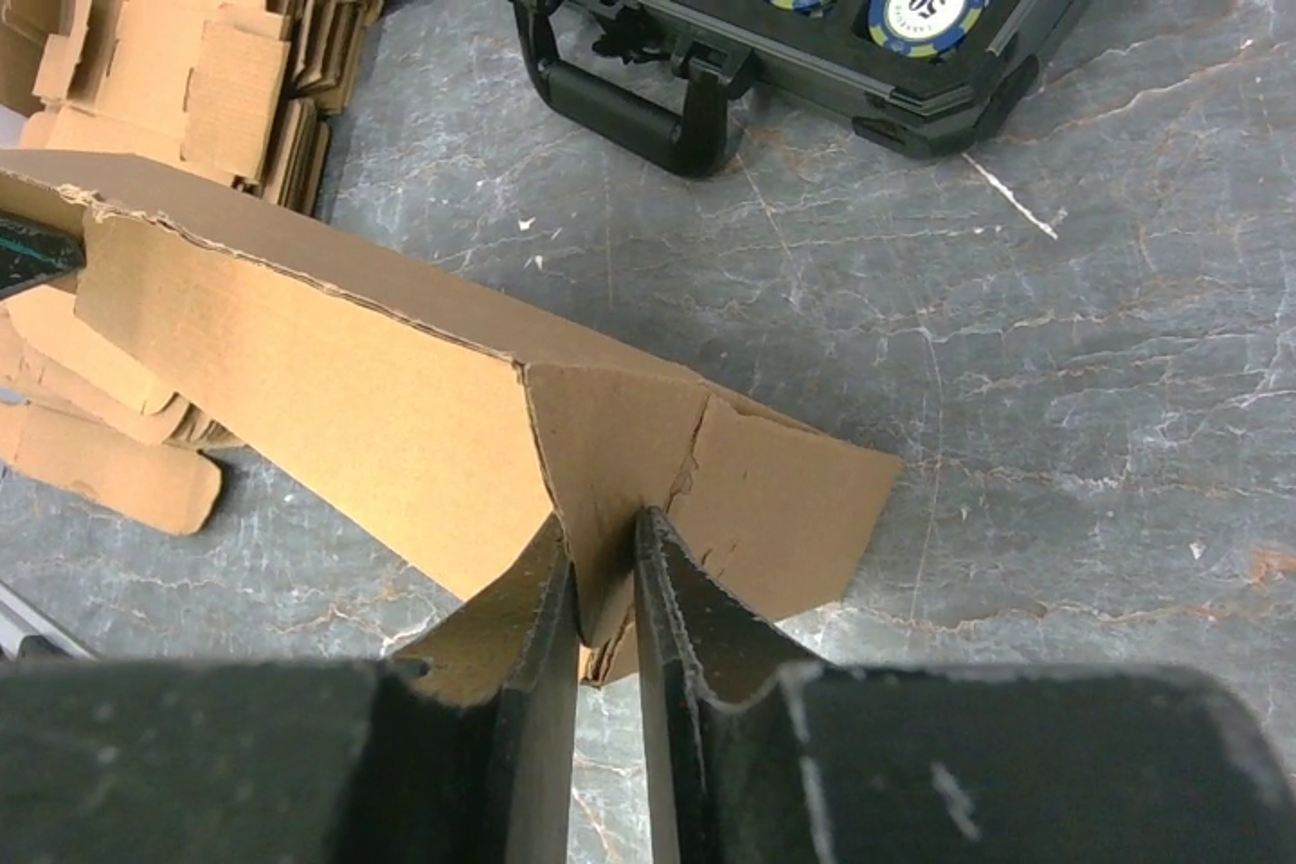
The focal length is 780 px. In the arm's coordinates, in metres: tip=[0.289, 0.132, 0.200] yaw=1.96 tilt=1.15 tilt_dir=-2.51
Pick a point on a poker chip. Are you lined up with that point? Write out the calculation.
Poker chip: pixel (918, 35)
Spot straight below the gripper: (843, 559)
Gap right in the image ≈ 0.051 m
Gap up in the image ≈ 0.183 m
Image right, in the arm's axes = (cos(yaw), sin(yaw)) = (cos(1.96), sin(1.96)) = (-0.379, 0.925)
Image up, in the arm's axes = (-sin(yaw), cos(yaw)) = (-0.925, -0.379)
Move = gap right × image right + gap up × image up = 0.051 × (-0.379, 0.925) + 0.183 × (-0.925, -0.379) = (-0.189, -0.022) m
New position = tip + move = (0.289, 0.132) + (-0.189, -0.022) = (0.100, 0.110) m
Length of the move = √((-0.189)² + (-0.022)²) = 0.190 m
Lined up (within 0.02 m)? 0.190 ≥ 0.02, so no
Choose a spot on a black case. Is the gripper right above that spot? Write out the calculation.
Black case: pixel (924, 107)
Spot straight below the gripper: (843, 559)
Gap right in the image ≈ 0.051 m
Gap up in the image ≈ 0.152 m
Image right, in the arm's axes = (cos(yaw), sin(yaw)) = (cos(1.96), sin(1.96)) = (-0.379, 0.925)
Image up, in the arm's axes = (-sin(yaw), cos(yaw)) = (-0.925, -0.379)
Move = gap right × image right + gap up × image up = 0.051 × (-0.379, 0.925) + 0.152 × (-0.925, -0.379) = (-0.160, -0.010) m
New position = tip + move = (0.289, 0.132) + (-0.160, -0.010) = (0.129, 0.122) m
Length of the move = √((-0.160)² + (-0.010)²) = 0.160 m
Lined up (within 0.02 m)? 0.160 ≥ 0.02, so no
